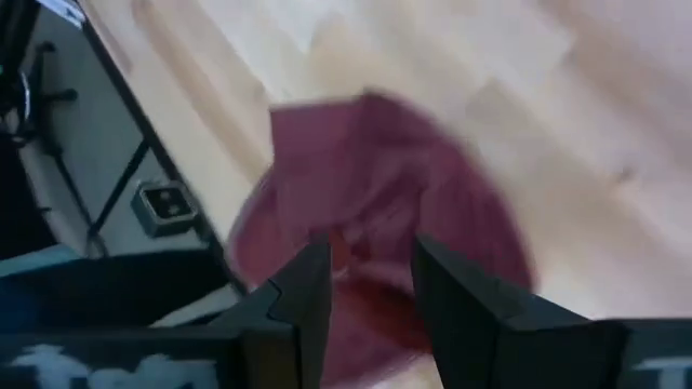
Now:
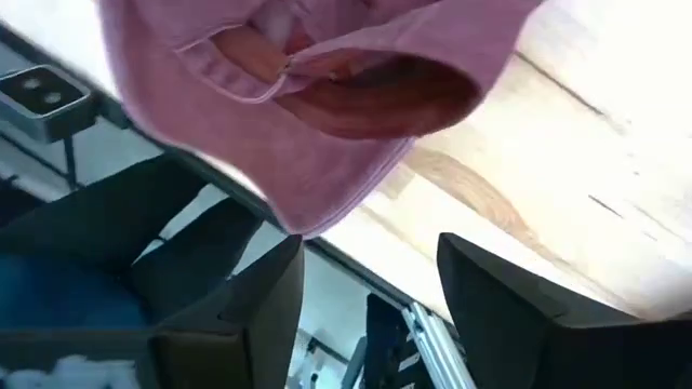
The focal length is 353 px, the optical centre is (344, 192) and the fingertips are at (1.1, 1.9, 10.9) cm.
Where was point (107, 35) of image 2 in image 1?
[246, 206]
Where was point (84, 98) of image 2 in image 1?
[192, 216]
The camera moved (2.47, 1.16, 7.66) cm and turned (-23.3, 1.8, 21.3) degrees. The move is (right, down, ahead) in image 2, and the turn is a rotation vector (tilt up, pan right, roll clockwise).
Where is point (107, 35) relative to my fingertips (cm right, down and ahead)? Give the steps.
Same point in image 1: (246, 206)
Lens distortion: small
With the camera's turn undone = (246, 206) rotated by (23.3, -1.8, -21.3) degrees = (214, 100)
Shift in x = 214 − 107 = 107 px
Pixels from centre = 214 − 344 = -130 px
Depth = (focal length × move right − pixels from centre × move ahead) ÷ shift = (353 × 2.47 − (-130) × 7.66) ÷ 107 = (871.91 − (-995.8)) ÷ 107 = 1867.71 ÷ 107 = 17.5 cm
Right of the camera ≈ -11.9 cm
Down from the camera ≈ -7.9 cm
From the fingertips = (right, down, depth) − fingertips = (-11.9, -7.9, 17.5) − (1.1, 1.9, 10.9) = (-13.0, -9.8, 6.6) cm
Would the fingertips close on that exact spot? no
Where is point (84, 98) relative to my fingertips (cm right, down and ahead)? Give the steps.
Same point in image 1: (192, 216)
Lens distortion: small
With the camera's turn undone = (192, 216) rotated by (23.3, -1.8, -21.3) degrees = (168, 131)
Shift in x = 168 − 84 = 84 px
Pixels from centre = 168 − 344 = -176 px
Depth = (focal length × move right − pixels from centre × move ahead) ÷ shift = (353 × 2.47 − (-176) × 7.66) ÷ 84 = (871.91 − (-1348.16)) ÷ 84 = 2220.07 ÷ 84 = 26.4 cm
Right of the camera ≈ -19.7 cm
Down from the camera ≈ -7.1 cm
From the fingertips = (right, down, depth) − fingertips = (-19.7, -7.1, 26.4) − (1.1, 1.9, 10.9) = (-20.8, -9.0, 15.5) cm
Would the fingertips close on that exact spot? no
